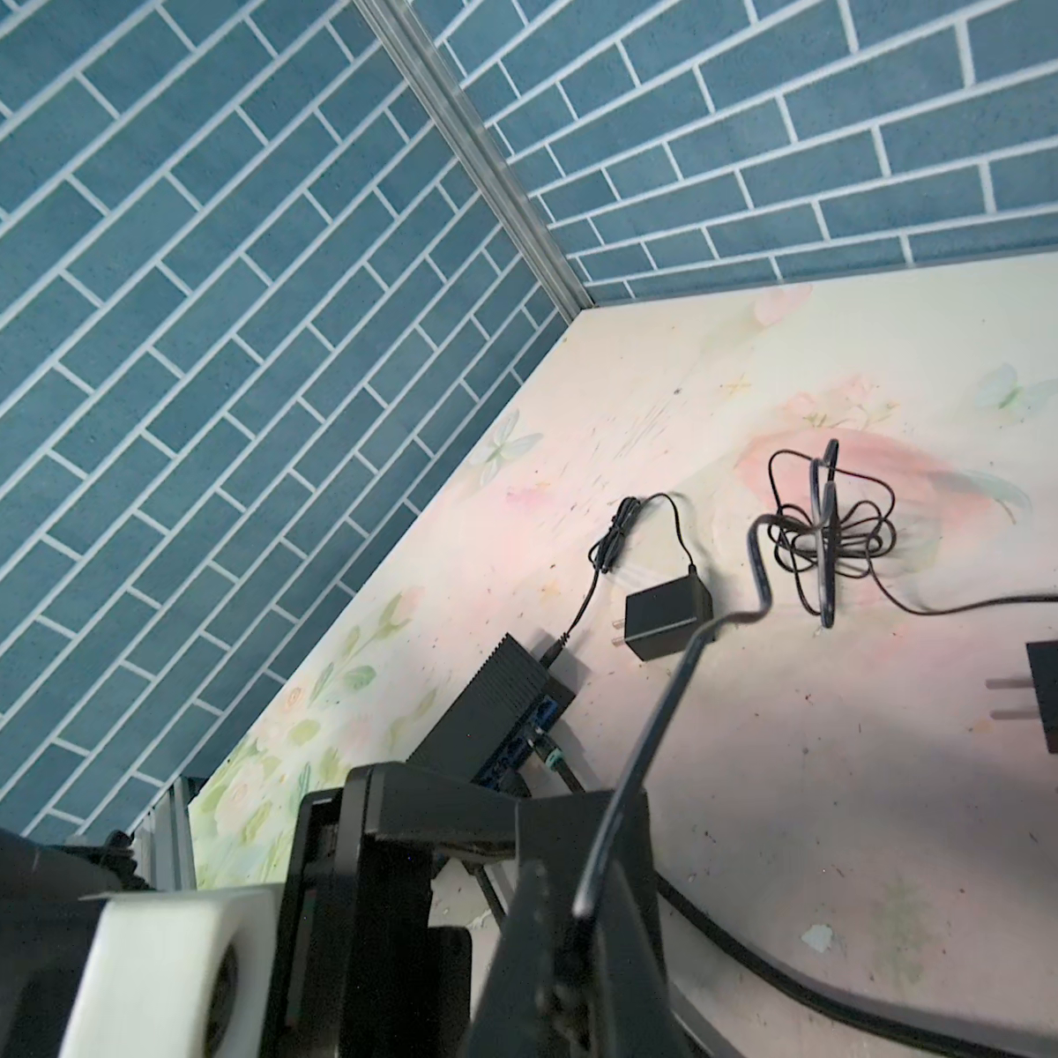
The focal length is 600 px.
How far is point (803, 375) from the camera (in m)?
0.448
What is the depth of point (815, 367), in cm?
44.5
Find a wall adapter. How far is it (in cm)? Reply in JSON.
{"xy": [670, 607], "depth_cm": 35.8}
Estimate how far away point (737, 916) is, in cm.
26.6
